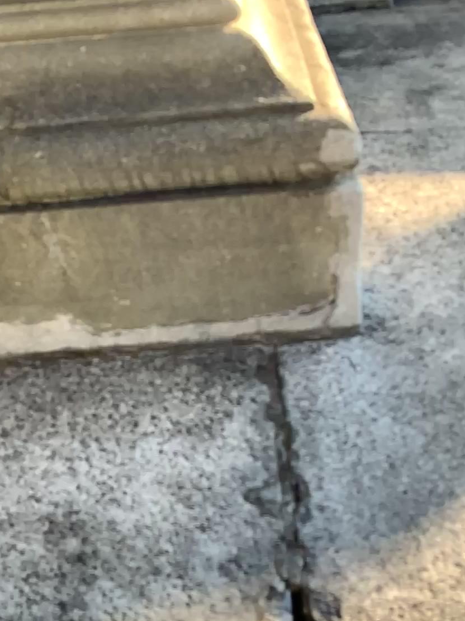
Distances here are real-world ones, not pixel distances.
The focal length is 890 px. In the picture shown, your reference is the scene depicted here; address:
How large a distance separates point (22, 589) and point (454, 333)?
0.69 metres

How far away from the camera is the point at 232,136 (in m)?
1.15

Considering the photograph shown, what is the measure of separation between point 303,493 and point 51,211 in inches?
19.6

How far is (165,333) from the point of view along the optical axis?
51.4 inches

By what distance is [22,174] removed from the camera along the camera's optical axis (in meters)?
1.16

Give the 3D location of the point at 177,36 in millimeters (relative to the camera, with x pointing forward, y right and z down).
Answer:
(1201, -76, -379)

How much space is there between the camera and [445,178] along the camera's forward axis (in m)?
1.75

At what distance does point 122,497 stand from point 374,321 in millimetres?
475

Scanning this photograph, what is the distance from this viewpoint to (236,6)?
119cm

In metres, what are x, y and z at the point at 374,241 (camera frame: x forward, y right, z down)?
(1.55, 0.25, -0.12)

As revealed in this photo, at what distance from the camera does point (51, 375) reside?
1.29 m

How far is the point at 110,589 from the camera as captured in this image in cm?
98

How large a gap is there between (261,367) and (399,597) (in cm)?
42

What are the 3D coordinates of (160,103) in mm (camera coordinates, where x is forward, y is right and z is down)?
(1181, -97, -280)

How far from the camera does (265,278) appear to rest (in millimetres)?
1255

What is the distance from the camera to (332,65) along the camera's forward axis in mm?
2346

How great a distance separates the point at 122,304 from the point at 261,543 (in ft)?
1.37

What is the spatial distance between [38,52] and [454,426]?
75cm
